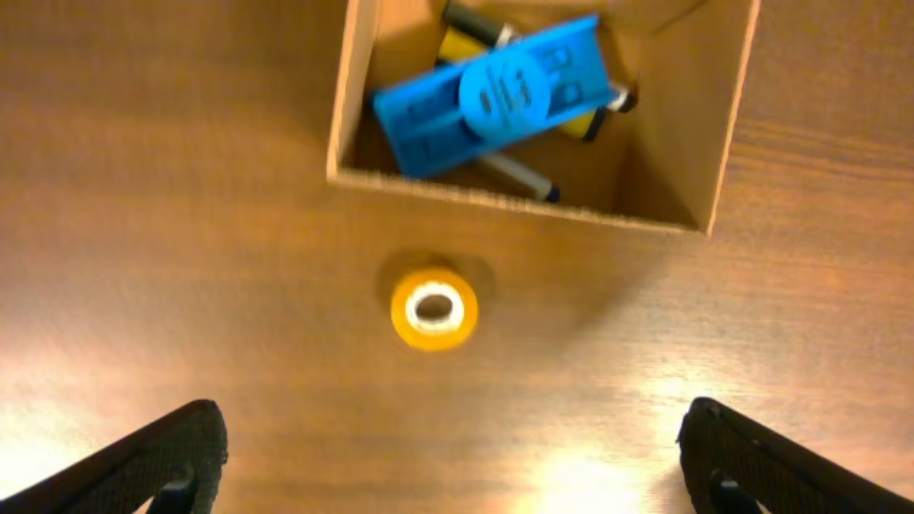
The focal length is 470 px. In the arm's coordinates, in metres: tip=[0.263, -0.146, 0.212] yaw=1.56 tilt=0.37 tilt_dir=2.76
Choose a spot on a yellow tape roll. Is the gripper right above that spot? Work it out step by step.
Yellow tape roll: pixel (433, 334)
Where the gripper would land: (411, 273)
Error right in the picture ≈ 0.014 m
Error up in the picture ≈ -0.041 m
Picture right, in the arm's axes = (cos(yaw), sin(yaw)) = (cos(1.56), sin(1.56)) = (0.011, 1.000)
Picture up, in the arm's axes = (-sin(yaw), cos(yaw)) = (-1.000, 0.011)
Move = error right × picture right + error up × picture up = 0.014 × (0.011, 1.000) + (-0.041) × (-1.000, 0.011) = (0.041, 0.014) m
Goal = tip + move = (0.263, -0.146) + (0.041, 0.014) = (0.304, -0.132) m
Distance to move = √(0.041² + 0.014²) = 0.043 m
Lined up (within 0.02 m)? 0.043 ≥ 0.02, so no
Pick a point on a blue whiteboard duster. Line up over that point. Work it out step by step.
Blue whiteboard duster: pixel (496, 99)
Where the gripper would land: (411, 273)
Error right in the picture ≈ 0.047 m
Error up in the picture ≈ 0.107 m
Picture right, in the arm's axes = (cos(yaw), sin(yaw)) = (cos(1.56), sin(1.56)) = (0.011, 1.000)
Picture up, in the arm's axes = (-sin(yaw), cos(yaw)) = (-1.000, 0.011)
Move = error right × picture right + error up × picture up = 0.047 × (0.011, 1.000) + 0.107 × (-1.000, 0.011) = (-0.106, 0.048) m
Goal = tip + move = (0.263, -0.146) + (-0.106, 0.048) = (0.157, -0.098) m
Distance to move = √((-0.106)² + 0.048²) = 0.116 m
Already lined up (within 0.02 m)? 0.116 ≥ 0.02, so no
